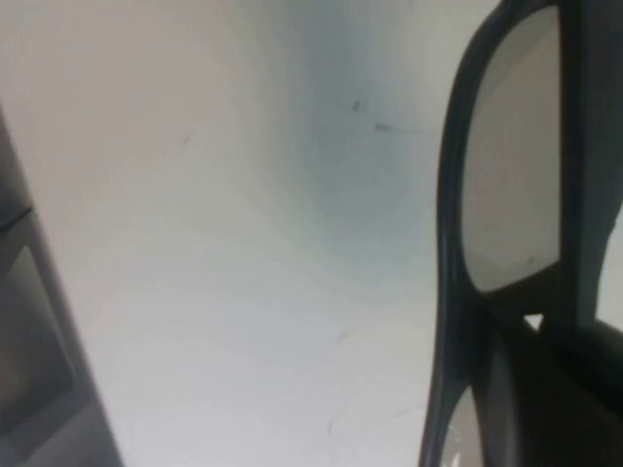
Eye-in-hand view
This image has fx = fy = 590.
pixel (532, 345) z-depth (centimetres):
10
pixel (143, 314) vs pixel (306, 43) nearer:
pixel (306, 43)
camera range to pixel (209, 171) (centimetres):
23
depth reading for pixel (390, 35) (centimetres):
20
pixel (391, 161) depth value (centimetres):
21
